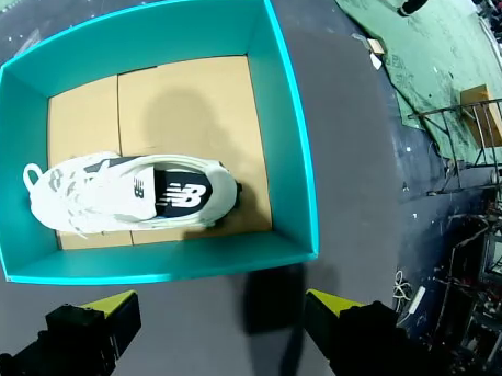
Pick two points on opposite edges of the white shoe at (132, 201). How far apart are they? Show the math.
Actual size ≈ 8.1 cm
Edges: (129, 156), (134, 231)
Size in pixels = √((134 - 129)² + (231 - 156)²) = 75 px
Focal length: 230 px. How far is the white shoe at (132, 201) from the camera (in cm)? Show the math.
Depth = focal length × actual size / size in pixels = 230 × 8.1 / 75 = 24.8 cm
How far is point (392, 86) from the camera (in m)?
1.103
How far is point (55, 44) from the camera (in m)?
0.179
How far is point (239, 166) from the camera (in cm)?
33.0
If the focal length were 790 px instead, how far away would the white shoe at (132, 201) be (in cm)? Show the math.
Depth = focal length × actual size / size in pixels = 790 × 8.1 / 75 = 85.3 cm
